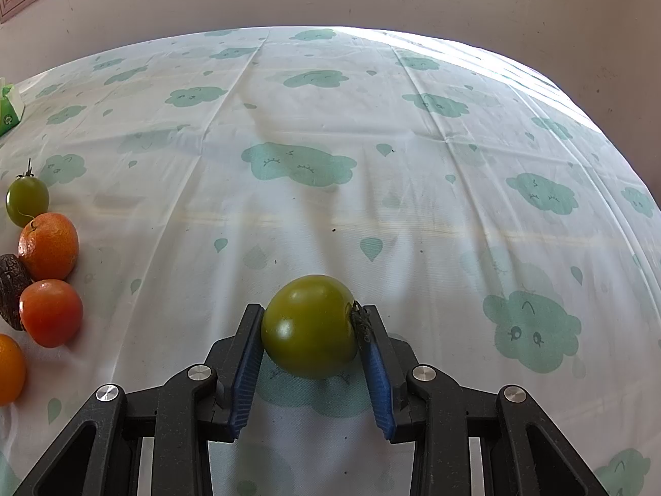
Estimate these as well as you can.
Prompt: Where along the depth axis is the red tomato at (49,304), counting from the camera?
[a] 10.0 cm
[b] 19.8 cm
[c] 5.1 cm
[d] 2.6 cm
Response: a

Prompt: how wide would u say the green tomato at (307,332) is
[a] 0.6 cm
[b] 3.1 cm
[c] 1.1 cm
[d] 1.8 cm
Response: b

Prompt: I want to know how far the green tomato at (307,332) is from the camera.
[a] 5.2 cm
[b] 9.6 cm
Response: b

